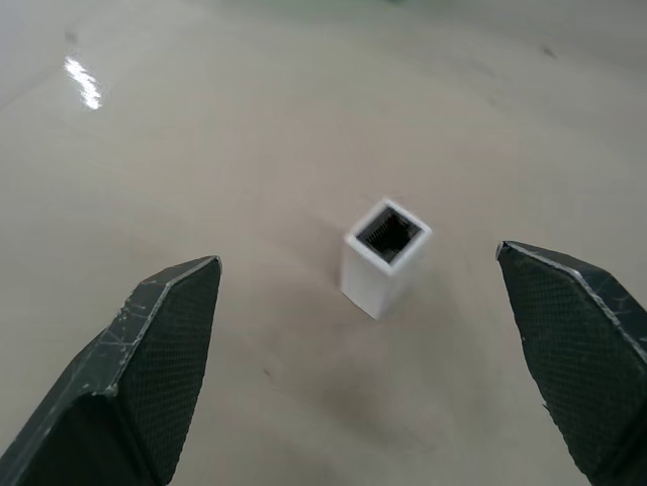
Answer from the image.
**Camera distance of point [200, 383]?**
I'd say 9 cm.

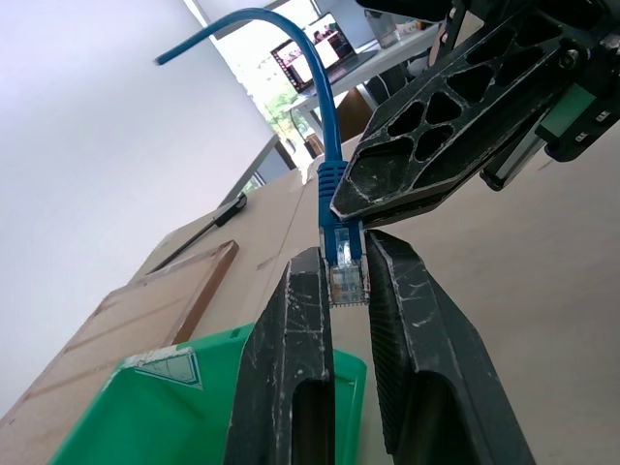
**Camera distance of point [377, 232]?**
I'd say 9 cm.

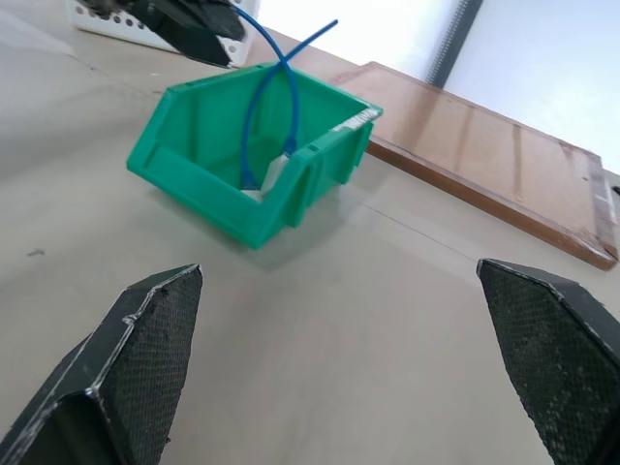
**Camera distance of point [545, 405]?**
I'd say 7 cm.

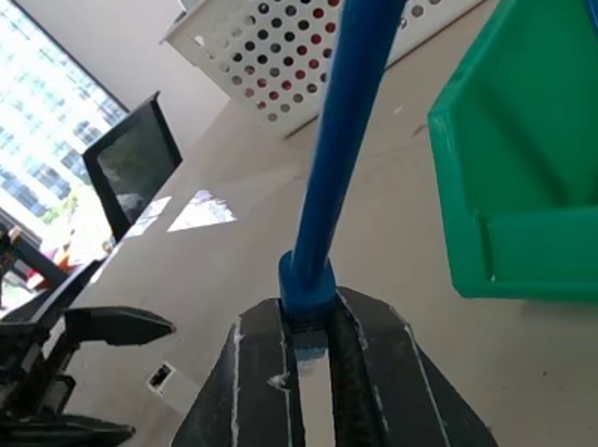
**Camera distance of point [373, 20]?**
I'd say 6 cm.

